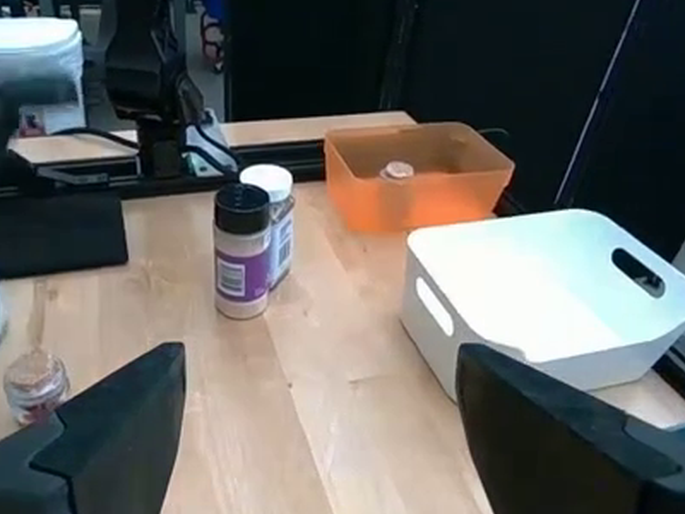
Question: To put the dark-lidded jar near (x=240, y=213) where the white bucket near (x=523, y=288) is, should it go right or left in the photo?
Answer: right

Question: Can you tell me if the purple label is right or left of the white bucket near (x=523, y=288) in this shot?
Answer: left

Question: Is the gripper opening of 4 inches too narrow to fit around the dark-lidded jar?
Answer: no

